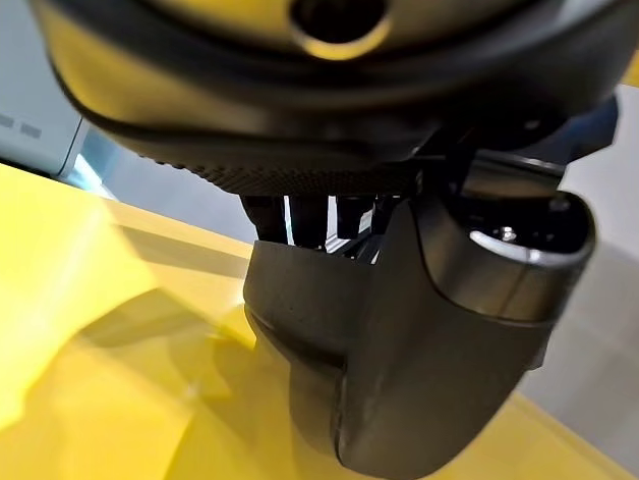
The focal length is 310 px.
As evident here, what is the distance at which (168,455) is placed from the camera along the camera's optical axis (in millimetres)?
74

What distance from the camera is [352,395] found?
3.01 inches

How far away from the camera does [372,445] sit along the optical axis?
0.078 metres

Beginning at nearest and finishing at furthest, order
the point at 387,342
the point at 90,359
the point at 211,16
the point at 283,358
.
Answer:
1. the point at 211,16
2. the point at 387,342
3. the point at 90,359
4. the point at 283,358

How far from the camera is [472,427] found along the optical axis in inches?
2.62

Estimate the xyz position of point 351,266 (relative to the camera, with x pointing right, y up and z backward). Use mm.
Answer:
(10, -9, -96)

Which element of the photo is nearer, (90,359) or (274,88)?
(274,88)

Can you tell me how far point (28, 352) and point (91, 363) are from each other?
0.062ft

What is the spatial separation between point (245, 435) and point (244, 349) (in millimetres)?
40

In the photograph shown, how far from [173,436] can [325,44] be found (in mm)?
95

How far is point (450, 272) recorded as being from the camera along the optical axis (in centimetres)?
5.4

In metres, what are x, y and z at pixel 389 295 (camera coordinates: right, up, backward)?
(0.015, -0.012, -0.064)

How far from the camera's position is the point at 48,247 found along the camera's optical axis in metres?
0.120

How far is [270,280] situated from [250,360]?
0.032 meters

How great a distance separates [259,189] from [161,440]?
7.0 centimetres

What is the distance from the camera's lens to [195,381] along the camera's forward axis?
0.337 feet

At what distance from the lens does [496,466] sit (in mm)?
135

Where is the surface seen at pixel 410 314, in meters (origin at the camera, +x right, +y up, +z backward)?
(0.018, -0.015, -0.060)

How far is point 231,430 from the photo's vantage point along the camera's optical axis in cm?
8.9

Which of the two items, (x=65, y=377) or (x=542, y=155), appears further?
(x=65, y=377)

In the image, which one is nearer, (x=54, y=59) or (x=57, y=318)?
(x=54, y=59)

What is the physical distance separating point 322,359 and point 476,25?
0.348 feet

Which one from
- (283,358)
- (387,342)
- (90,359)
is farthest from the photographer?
(283,358)
